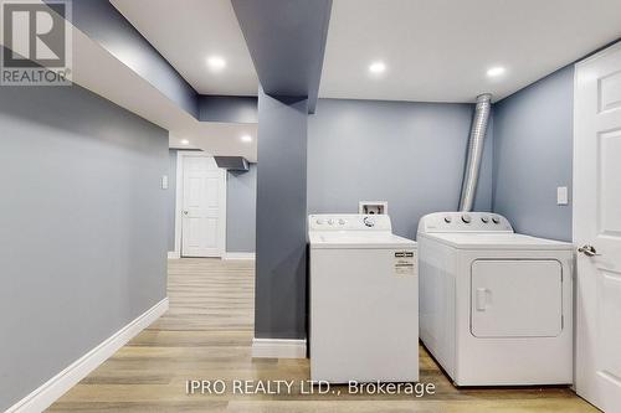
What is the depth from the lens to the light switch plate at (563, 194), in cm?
201.5
